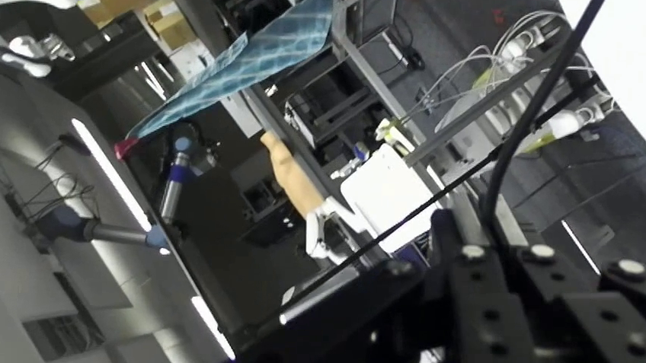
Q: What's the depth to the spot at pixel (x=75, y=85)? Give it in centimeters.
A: ~591.6 cm
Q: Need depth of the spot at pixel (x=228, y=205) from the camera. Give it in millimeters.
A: ~5930 mm
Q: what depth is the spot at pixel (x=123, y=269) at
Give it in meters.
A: ~5.778 m
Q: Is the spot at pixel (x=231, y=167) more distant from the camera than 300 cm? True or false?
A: True
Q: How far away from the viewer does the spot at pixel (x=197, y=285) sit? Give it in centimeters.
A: ~575.0 cm
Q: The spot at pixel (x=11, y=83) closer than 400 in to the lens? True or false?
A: True
